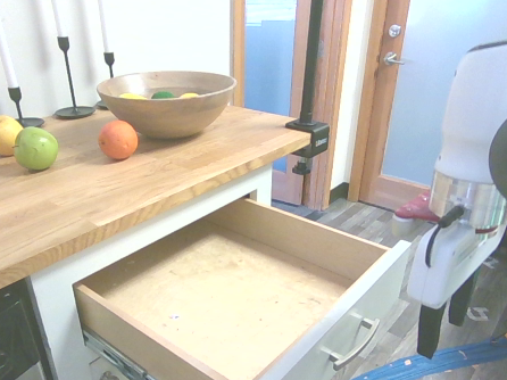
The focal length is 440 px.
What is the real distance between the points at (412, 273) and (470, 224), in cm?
7.8
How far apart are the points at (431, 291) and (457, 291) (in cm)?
15.7
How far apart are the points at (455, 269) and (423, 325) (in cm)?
9.9
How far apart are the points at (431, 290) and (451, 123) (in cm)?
17.0
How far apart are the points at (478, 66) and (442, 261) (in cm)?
18.6
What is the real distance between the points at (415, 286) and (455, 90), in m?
0.20
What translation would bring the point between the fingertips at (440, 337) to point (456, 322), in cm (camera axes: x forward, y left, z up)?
2.1, -3.2, 1.4
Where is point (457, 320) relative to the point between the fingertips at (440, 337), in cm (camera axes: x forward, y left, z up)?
1.9, -3.2, 1.8
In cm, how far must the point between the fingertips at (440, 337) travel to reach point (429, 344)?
5.4
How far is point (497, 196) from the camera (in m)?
0.44
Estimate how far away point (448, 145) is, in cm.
46.0
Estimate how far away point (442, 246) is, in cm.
43.7
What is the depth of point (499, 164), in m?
0.36
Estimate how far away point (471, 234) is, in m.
0.46
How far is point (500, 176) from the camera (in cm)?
36.1
